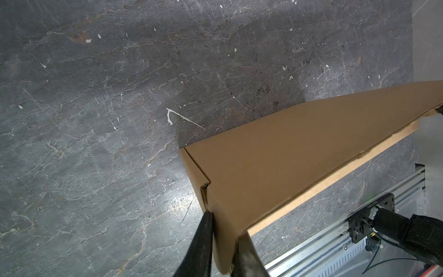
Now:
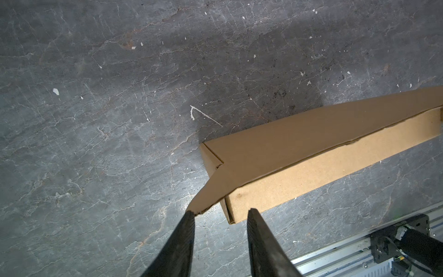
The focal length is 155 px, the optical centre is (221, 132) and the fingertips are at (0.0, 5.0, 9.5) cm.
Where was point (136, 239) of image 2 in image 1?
[112, 267]
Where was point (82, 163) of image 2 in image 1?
[30, 189]
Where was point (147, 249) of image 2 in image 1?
[127, 275]
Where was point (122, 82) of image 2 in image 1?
[77, 85]
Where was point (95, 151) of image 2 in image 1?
[47, 173]
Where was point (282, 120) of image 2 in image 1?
[267, 118]
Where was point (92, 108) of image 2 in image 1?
[37, 119]
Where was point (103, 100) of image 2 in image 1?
[52, 108]
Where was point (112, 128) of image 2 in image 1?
[68, 142]
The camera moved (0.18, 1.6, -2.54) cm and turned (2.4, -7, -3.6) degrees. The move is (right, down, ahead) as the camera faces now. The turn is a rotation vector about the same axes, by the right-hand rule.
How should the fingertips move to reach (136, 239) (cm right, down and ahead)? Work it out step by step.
In image 1: (112, 267)
Lens distortion: small
Without the rotation = (112, 267) rotated by (-2.4, 7, 3.6) degrees = (127, 261)
Disparity in y = 261 − 239 = 22 px
Pixels from centre = 261 − 132 = 129 px
Depth = (focal length × move down − pixels from centre × move ahead) / disparity = (155 × 1.6 − 129 × (-2.54)) / 22 = (248 − (-327.66)) / 22 = 575.66 / 22 = 26.2 cm
Right of the camera ≈ -14.3 cm
Down from the camera ≈ 17.0 cm
Offset = (right, down, depth) − fingertips = (-14.3, 17.0, 26.2) − (0.0, 5.0, 9.5) = (-14.3, 12.0, 16.7) cm
Would closing now pinch that exact spot? no
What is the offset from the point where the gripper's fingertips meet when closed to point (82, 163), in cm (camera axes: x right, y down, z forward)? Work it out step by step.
In image 1: (30, 189)
Lens distortion: small
Without the rotation = (30, 189) rotated by (-2.4, 7, 3.6) degrees = (67, 178)
Disparity in x = 67 − 82 = -15 px
Pixels from centre = 67 − 221 = -154 px
Depth = (focal length × move right − pixels from centre × move ahead) / disparity = (155 × 0.18 − (-154) × (-2.54)) / (-15) = (27.9 − 391.16) / (-15) = -363.26 / (-15) = 24.2 cm
Right of the camera ≈ -21.7 cm
Down from the camera ≈ 4.5 cm
Offset = (right, down, depth) − fingertips = (-21.7, 4.5, 24.2) − (0.0, 5.0, 9.5) = (-21.7, -0.5, 14.7) cm
Would closing now pinch that exact spot? no
